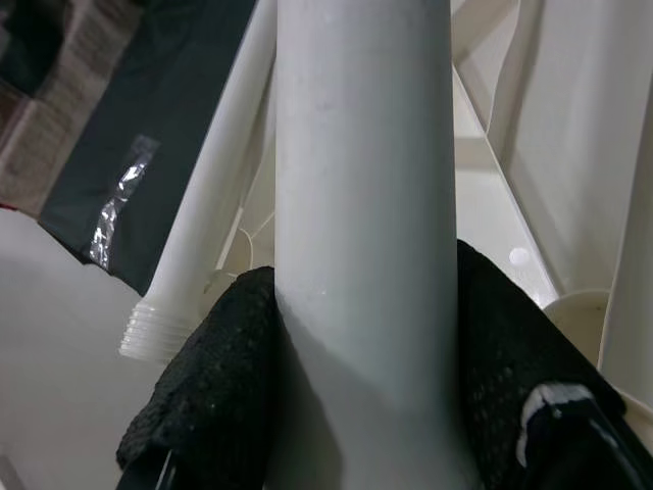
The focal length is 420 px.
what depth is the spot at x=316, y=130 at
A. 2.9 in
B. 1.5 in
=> A. 2.9 in
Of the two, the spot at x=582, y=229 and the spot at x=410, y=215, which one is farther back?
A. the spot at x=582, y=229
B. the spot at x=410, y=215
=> A. the spot at x=582, y=229
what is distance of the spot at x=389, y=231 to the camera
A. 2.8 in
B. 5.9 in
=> A. 2.8 in
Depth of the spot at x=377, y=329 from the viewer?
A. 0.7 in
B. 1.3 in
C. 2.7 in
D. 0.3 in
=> C. 2.7 in
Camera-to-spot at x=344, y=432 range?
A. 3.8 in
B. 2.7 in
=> B. 2.7 in
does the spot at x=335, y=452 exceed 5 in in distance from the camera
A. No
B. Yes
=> A. No
